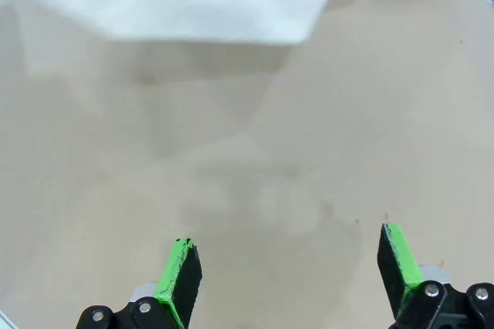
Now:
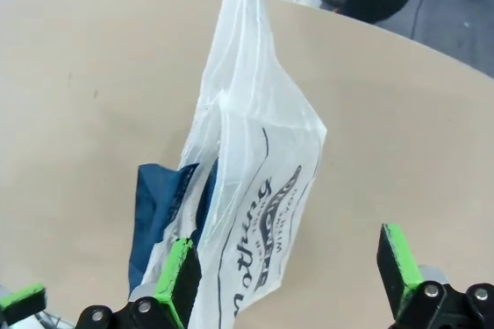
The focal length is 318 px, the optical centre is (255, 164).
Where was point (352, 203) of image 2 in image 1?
[308, 81]
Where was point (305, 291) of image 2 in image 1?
[184, 213]
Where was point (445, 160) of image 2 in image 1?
[457, 88]
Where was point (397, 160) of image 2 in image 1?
[390, 52]
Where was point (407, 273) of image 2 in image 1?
on the gripper
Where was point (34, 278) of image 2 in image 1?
out of view
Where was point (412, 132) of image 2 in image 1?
[415, 31]
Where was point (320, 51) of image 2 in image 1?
out of view
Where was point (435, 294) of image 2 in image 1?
on the gripper
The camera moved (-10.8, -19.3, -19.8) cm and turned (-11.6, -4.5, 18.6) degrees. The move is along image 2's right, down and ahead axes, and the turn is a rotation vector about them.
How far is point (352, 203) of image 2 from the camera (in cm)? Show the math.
Same point in image 1: (308, 81)
Lens distortion: small
Corrected for the turn = (308, 81) rotated by (11.6, 4.5, -18.6) degrees = (296, -12)
Shift in y = -12 - 203 = -215 px
Pixels from centre = -12 - 164 = -176 px
Depth = (focal length × move down - pixels from centre × move ahead) / shift = (318 × (-19.3) - (-176) × (-19.8)) / (-215) = (-6137.4 - 3484.8) / (-215) = -9622.2 / (-215) = 44.8 cm
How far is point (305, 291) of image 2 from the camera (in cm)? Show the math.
Same point in image 1: (184, 213)
Lens distortion: too large to triangulate
Depth ≈ 45.8 cm
